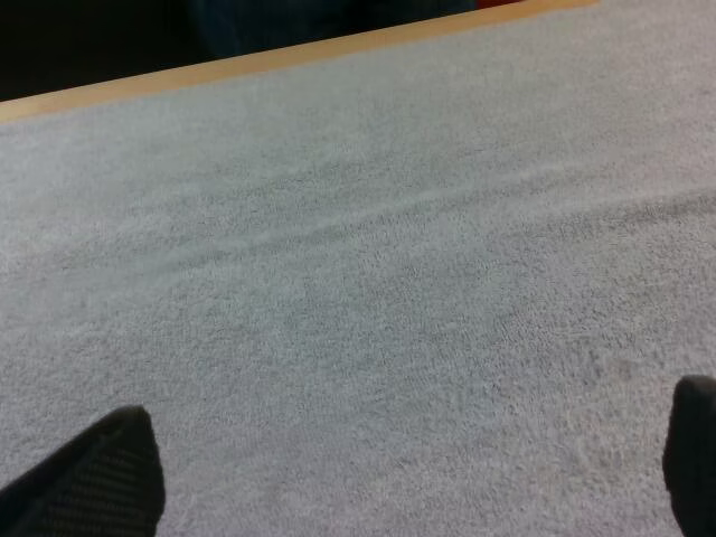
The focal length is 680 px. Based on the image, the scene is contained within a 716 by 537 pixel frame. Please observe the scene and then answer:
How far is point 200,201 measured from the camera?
0.47 meters

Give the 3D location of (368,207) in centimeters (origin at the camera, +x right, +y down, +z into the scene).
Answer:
(-0.2, -4.8, 45.0)

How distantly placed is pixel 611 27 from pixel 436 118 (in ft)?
0.65

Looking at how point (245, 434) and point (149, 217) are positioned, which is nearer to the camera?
point (245, 434)

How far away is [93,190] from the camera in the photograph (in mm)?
484

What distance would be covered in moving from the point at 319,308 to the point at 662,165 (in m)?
0.25

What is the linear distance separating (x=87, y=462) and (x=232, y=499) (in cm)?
25.3

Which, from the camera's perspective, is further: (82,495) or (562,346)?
(562,346)

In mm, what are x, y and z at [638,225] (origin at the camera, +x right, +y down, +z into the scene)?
(163, -34, 421)

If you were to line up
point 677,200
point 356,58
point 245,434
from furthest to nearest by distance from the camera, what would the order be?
point 356,58, point 677,200, point 245,434

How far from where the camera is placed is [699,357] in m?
0.35

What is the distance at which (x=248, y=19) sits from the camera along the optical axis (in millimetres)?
648

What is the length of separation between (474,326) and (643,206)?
0.483 feet

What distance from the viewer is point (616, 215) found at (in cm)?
42.8

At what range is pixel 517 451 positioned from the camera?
32.0 centimetres

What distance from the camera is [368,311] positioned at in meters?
0.39

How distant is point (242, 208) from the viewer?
459mm

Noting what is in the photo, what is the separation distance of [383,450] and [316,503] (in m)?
0.04

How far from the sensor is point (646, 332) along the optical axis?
0.36 metres

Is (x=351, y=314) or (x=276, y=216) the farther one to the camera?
(x=276, y=216)

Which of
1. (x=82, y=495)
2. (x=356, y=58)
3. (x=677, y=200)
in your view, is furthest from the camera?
(x=356, y=58)

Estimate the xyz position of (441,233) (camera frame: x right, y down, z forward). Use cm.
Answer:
(4.3, -3.0, 42.8)

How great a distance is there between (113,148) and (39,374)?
21.0 centimetres
